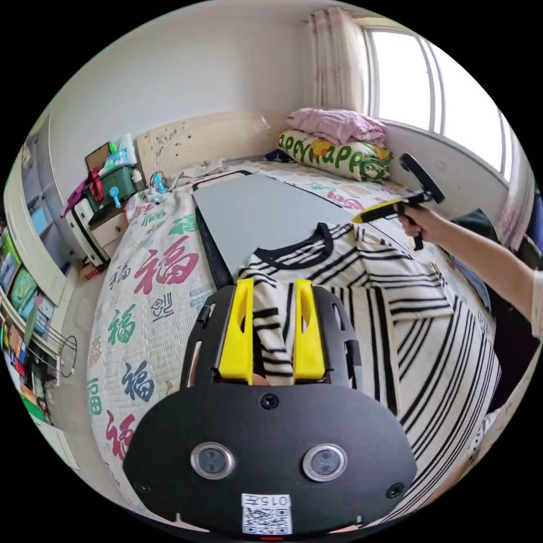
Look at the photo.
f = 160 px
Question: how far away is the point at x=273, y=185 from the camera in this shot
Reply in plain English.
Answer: 88.9 centimeters from the camera.

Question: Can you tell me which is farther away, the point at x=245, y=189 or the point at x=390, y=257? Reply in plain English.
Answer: The point at x=245, y=189 lies farther out.

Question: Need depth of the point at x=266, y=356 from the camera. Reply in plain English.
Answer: Looks like 24.9 centimeters.

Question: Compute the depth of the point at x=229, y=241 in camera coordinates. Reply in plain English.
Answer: It's roughly 49.0 centimeters from the lens.

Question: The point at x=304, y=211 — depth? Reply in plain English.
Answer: Roughly 59.3 centimeters.

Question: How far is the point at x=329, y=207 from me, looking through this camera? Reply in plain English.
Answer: It's about 61.8 centimeters away.

